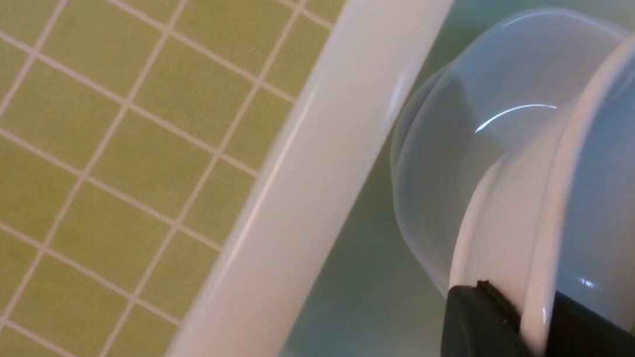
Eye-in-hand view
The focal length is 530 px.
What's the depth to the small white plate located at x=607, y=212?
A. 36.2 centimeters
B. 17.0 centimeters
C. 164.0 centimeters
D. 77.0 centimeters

B. 17.0 centimeters

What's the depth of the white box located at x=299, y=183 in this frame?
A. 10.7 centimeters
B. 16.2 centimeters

A. 10.7 centimeters

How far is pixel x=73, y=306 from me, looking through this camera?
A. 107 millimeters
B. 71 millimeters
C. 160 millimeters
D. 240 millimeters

D. 240 millimeters

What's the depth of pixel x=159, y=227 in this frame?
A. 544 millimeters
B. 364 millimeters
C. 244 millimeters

C. 244 millimeters

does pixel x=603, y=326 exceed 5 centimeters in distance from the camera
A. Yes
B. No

A. Yes

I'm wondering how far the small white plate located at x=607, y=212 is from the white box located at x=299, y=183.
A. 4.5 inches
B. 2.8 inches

A. 4.5 inches

